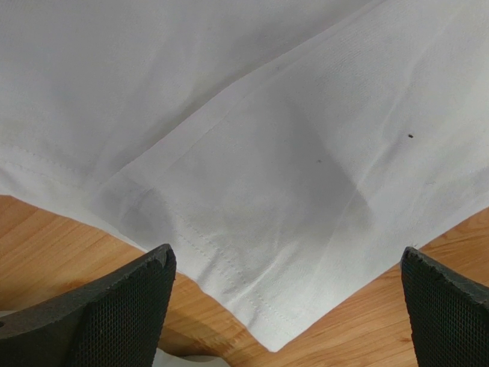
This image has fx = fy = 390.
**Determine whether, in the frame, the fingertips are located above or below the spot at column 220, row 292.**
above

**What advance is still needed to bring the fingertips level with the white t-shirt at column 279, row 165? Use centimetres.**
around 3.0 centimetres

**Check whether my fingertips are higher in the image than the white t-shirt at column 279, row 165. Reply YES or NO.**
NO

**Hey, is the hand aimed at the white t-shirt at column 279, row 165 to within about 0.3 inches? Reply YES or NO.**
NO

